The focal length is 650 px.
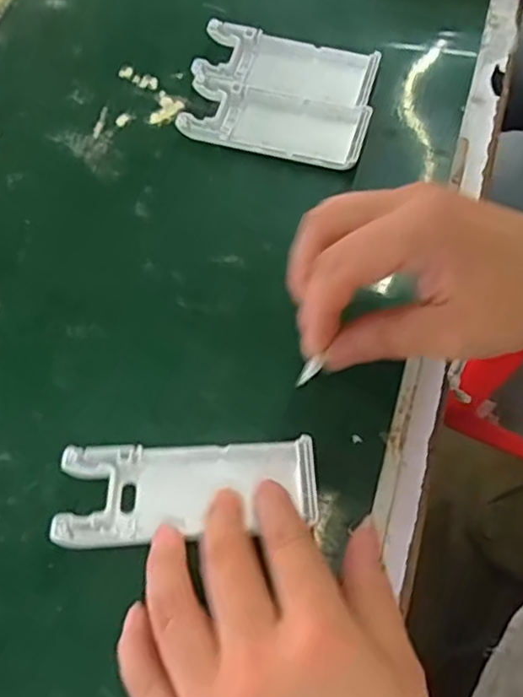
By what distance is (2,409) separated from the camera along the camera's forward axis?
309 mm

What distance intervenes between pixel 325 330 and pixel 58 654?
163 millimetres

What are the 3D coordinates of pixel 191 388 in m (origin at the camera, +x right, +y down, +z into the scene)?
(-0.032, 0.018, 0.310)

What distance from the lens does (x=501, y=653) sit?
1.139ft

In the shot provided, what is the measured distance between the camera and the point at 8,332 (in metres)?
0.33

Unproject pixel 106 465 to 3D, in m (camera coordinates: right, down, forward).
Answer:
(-0.065, 0.049, 0.284)

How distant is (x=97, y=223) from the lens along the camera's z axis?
1.163 ft

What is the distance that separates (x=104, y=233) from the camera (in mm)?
352

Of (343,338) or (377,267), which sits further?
(343,338)

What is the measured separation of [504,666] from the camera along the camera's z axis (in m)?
0.34

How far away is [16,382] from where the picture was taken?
31.7cm

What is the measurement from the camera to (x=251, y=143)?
0.36 m

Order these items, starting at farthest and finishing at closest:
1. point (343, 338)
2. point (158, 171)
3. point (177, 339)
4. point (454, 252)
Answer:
point (158, 171)
point (177, 339)
point (343, 338)
point (454, 252)

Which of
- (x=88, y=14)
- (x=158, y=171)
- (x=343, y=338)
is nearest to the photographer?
(x=343, y=338)

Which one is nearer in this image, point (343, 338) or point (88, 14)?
point (343, 338)

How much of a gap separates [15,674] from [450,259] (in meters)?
0.23

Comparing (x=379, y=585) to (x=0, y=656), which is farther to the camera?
(x=0, y=656)

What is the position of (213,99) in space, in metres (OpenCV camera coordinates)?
(-0.028, -0.148, 0.379)

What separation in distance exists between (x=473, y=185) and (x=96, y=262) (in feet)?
0.69

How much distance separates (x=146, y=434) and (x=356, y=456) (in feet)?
0.31

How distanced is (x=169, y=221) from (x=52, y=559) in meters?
0.18

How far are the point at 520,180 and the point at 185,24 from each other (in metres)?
0.31

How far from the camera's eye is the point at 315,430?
296mm
